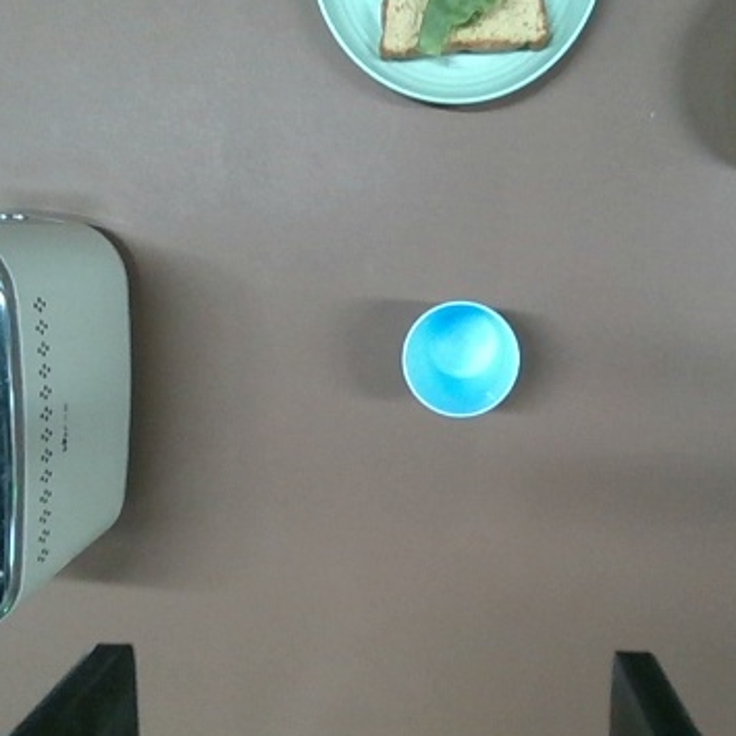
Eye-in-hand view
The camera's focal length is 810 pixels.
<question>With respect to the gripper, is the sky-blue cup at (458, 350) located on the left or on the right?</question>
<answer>right</answer>
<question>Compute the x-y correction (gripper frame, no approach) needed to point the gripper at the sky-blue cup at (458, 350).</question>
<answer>0.033 metres right; 0.053 metres up</answer>
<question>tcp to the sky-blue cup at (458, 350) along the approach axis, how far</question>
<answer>0.443 metres</answer>
